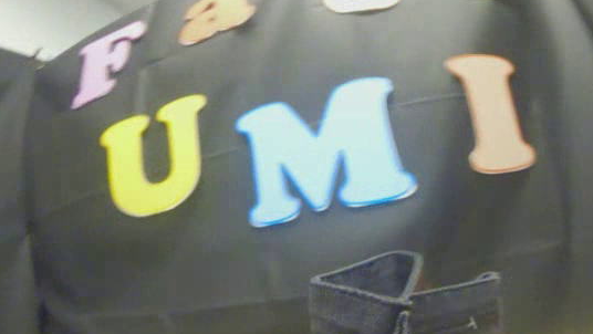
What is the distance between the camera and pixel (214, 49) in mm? 901
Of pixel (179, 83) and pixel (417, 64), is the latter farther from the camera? No.
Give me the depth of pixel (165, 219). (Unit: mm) 788
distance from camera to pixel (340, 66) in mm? 780
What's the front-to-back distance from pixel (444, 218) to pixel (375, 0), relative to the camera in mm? 185
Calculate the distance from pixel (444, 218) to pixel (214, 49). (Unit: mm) 749
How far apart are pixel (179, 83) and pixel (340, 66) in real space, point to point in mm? 415
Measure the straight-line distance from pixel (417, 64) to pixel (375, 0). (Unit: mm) 264
